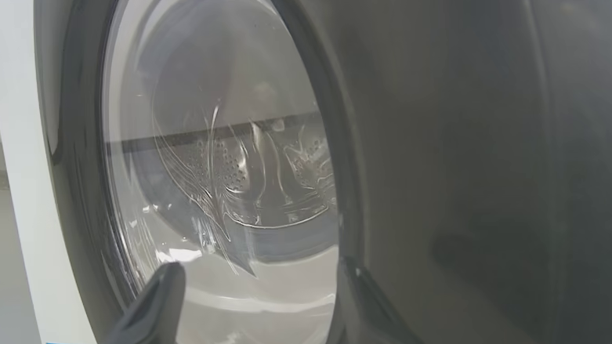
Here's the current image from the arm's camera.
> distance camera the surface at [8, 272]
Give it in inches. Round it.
30 inches
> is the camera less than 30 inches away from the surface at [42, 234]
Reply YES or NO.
YES
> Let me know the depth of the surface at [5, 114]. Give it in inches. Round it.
14 inches
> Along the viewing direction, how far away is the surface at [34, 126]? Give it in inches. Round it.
14 inches
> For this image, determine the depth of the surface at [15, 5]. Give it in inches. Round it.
13 inches
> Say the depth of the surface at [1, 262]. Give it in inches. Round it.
31 inches
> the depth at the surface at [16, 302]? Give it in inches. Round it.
27 inches
